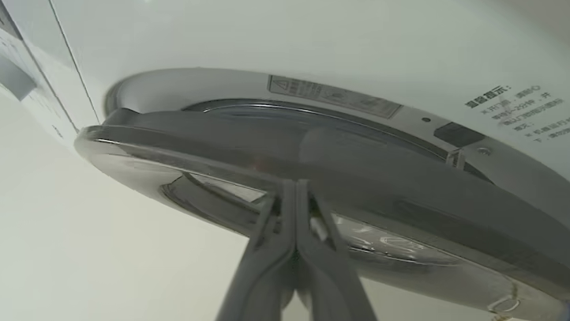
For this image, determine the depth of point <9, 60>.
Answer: It's 31.0 centimeters away.
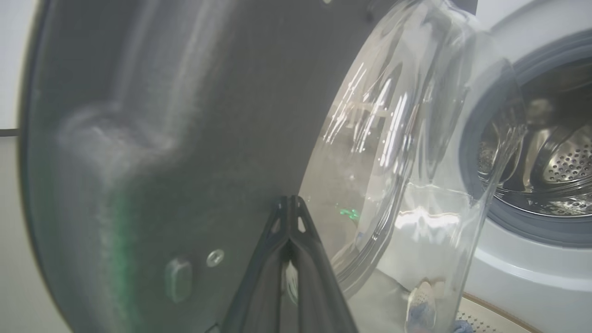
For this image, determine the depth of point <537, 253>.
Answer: It's 39.7 centimeters away.
